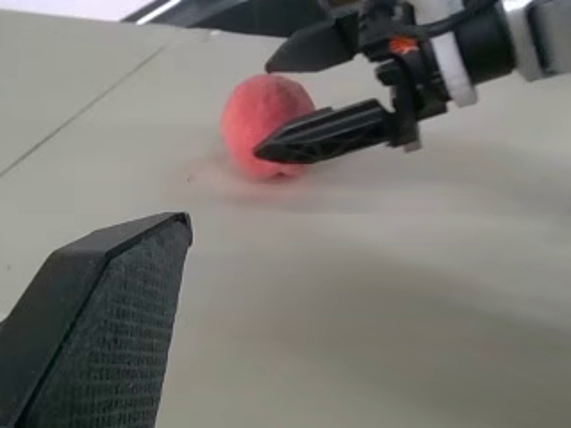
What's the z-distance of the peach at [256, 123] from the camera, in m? ~0.41 metres.
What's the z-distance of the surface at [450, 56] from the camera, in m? ~0.33 metres.
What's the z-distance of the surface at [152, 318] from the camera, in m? ~0.09 metres.
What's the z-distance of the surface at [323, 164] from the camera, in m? ~0.44 metres.
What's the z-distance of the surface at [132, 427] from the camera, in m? ~0.08 metres.
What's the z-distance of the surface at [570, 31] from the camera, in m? ~0.30 metres.
